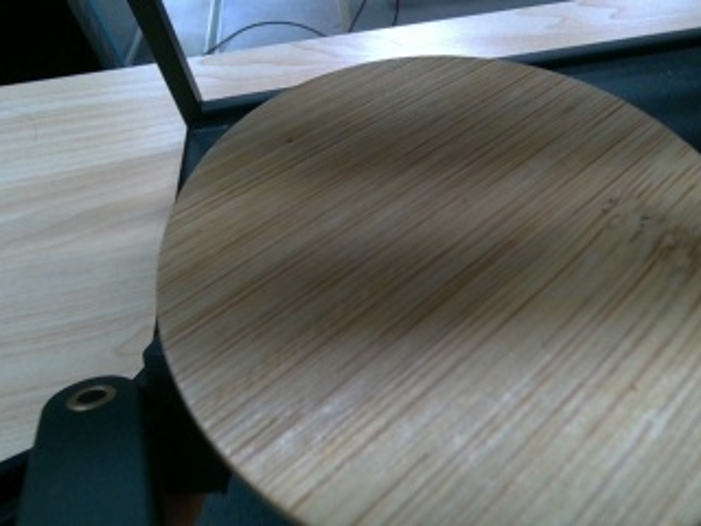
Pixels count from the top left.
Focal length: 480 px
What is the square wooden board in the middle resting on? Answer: The wooden piece is round, not square.
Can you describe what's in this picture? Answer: A round wooden disc with a striped grain fills most of the view, above a pale wooden surface with dark frame parts around it.
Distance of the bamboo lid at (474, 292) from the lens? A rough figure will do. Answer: Roughly 7 cm.
